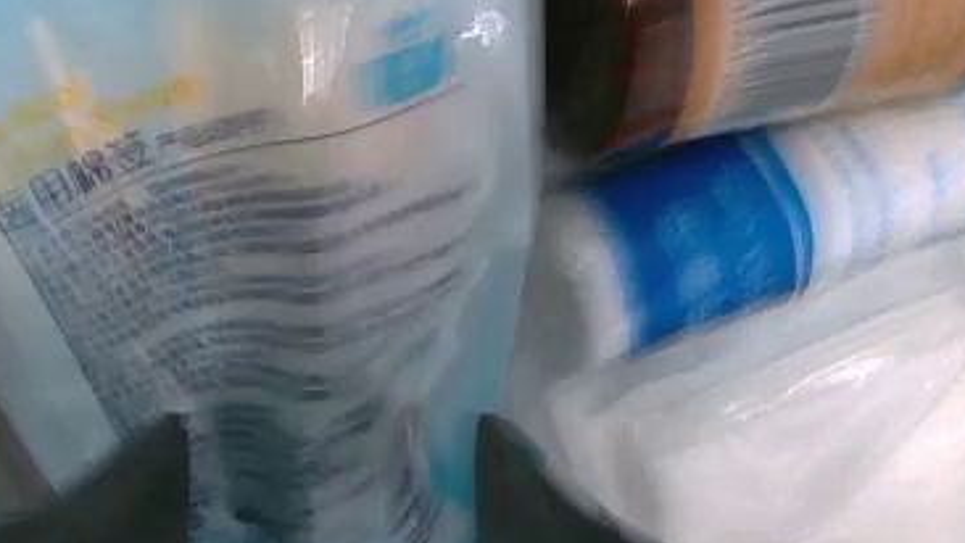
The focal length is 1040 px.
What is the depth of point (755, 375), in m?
0.202
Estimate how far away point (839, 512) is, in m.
0.212
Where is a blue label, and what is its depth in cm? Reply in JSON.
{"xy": [710, 230], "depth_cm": 16.4}
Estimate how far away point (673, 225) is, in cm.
16.4
